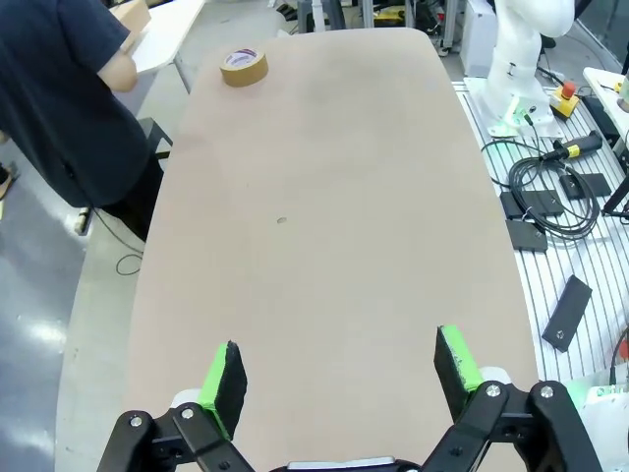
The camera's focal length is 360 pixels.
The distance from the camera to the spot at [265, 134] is 660 millimeters.
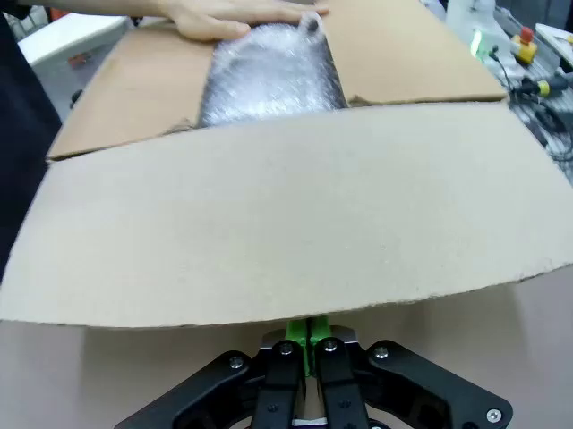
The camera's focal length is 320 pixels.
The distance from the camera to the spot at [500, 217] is 123 millimeters.
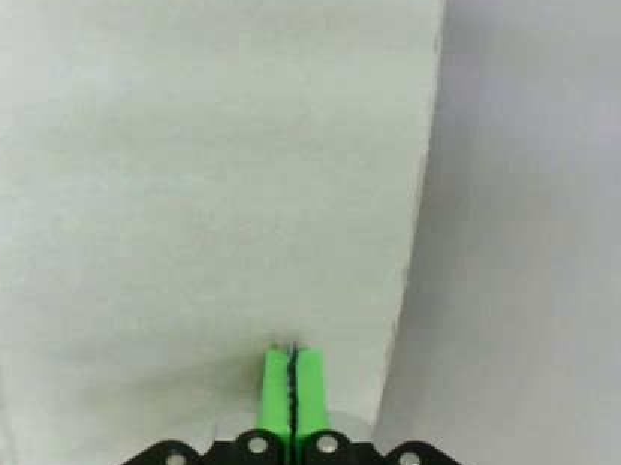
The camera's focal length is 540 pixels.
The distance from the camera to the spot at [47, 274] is 112 millimeters.
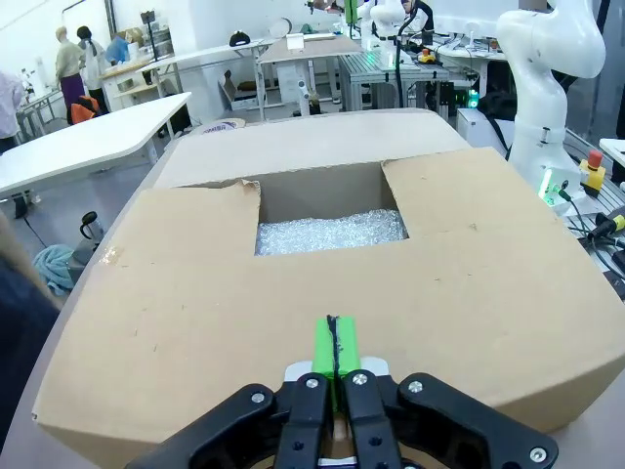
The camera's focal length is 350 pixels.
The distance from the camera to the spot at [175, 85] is 3487 millimeters.
